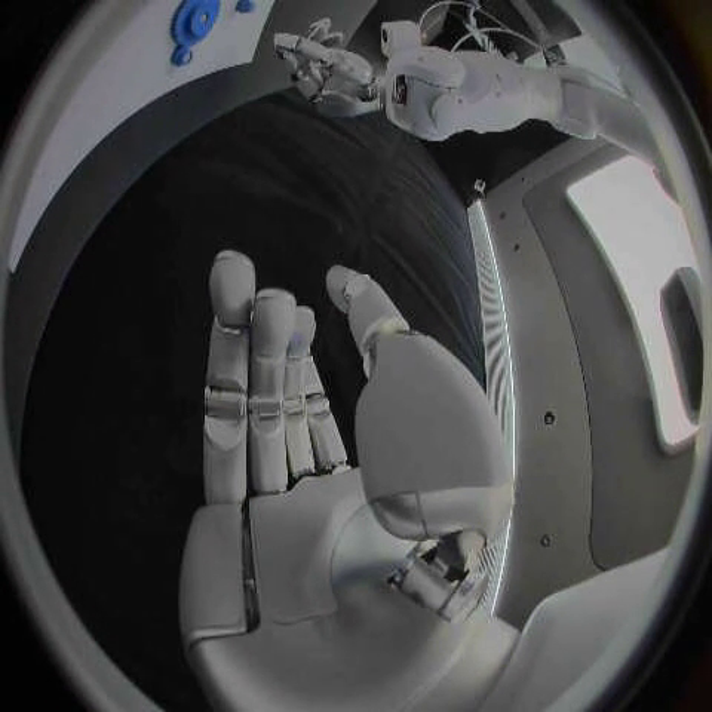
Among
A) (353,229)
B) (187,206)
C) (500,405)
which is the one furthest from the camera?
(500,405)

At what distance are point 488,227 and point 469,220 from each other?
0.327m

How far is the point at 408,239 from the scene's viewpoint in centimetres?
114.7

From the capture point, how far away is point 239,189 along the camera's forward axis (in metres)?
0.571

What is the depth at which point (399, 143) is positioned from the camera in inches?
56.37

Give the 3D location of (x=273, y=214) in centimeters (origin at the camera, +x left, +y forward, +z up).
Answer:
(28.7, 65.0, 42.6)

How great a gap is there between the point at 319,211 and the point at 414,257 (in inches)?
25.48

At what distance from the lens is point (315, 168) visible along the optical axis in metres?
0.797

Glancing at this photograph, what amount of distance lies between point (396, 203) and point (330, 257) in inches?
28.48

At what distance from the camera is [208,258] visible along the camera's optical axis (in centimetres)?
49.4

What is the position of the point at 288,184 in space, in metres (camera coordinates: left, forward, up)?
(0.258, 0.700, 0.574)

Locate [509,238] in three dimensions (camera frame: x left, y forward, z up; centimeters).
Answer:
(-177.4, 167.0, 105.4)

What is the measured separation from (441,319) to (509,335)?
35.47 inches

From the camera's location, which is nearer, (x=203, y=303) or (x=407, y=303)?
(x=203, y=303)

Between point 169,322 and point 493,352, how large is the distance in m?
1.971

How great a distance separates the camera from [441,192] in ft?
5.814

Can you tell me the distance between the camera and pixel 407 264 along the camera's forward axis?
108.3 cm

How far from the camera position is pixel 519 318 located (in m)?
1.409

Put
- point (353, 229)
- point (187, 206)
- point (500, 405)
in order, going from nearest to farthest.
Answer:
point (187, 206) < point (353, 229) < point (500, 405)

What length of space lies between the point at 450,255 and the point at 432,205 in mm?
416

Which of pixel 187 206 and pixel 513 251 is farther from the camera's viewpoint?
pixel 513 251

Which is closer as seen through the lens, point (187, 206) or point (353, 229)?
point (187, 206)

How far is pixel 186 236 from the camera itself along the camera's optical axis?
17.78 inches
